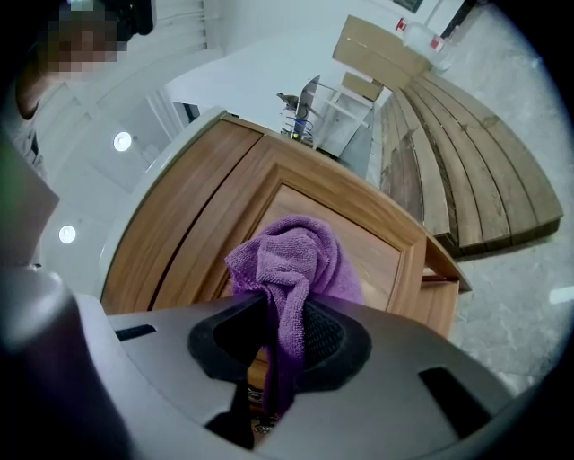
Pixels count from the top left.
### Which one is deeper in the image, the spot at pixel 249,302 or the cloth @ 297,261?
cloth @ 297,261

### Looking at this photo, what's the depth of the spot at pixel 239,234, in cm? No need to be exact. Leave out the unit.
12

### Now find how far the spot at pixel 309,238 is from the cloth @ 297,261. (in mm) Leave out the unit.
21

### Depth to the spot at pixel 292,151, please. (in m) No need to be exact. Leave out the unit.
0.15

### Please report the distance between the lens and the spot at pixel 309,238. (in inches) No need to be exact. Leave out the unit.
4

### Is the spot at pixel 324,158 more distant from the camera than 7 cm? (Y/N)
Y

